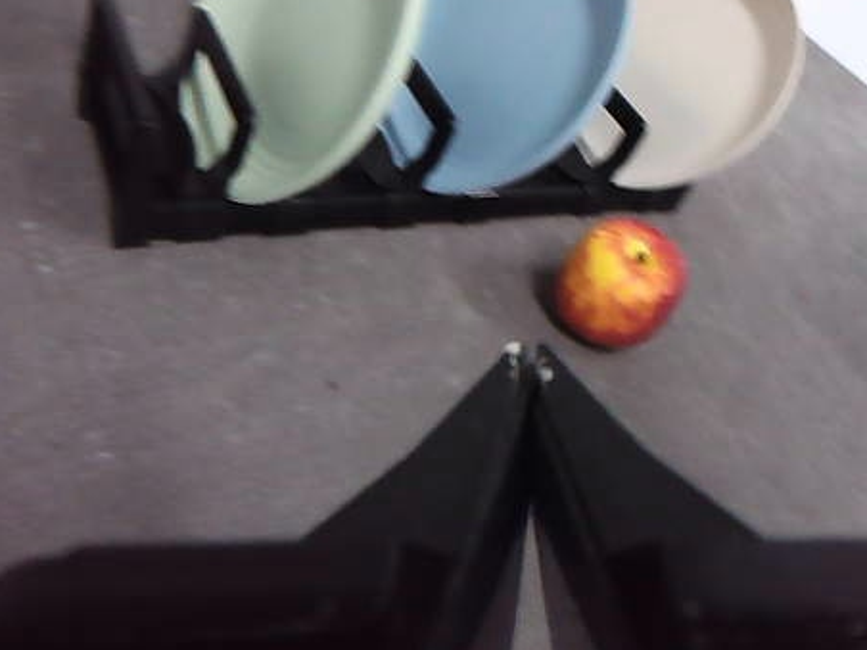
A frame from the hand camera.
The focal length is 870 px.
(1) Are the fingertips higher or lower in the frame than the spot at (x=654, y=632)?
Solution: higher
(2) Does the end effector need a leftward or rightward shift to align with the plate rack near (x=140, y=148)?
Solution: left
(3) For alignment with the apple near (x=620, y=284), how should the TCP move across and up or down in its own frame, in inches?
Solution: 2.0 inches to the right and 5.4 inches down
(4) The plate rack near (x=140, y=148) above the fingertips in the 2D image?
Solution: yes
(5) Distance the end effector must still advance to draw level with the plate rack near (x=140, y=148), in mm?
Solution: 275 millimeters
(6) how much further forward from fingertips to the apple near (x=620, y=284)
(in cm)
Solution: 31.3 centimeters
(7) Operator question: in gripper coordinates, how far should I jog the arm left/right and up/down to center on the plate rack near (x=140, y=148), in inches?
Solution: 7.1 inches to the left and 1.9 inches down
